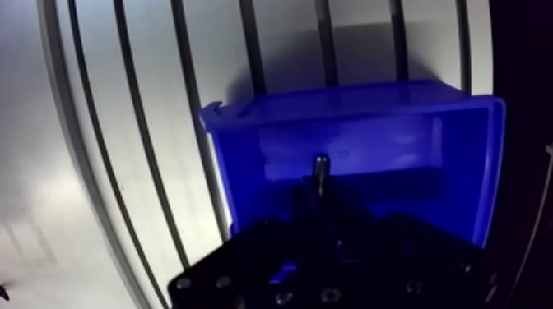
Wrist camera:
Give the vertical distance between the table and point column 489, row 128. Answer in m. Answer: 0.071
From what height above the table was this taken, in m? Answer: 0.216
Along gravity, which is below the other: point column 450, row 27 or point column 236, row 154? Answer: point column 450, row 27
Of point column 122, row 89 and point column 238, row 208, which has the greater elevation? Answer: point column 238, row 208
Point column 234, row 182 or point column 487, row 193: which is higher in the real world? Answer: point column 487, row 193
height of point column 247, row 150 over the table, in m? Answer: 0.017
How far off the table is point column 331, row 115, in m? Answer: 0.073
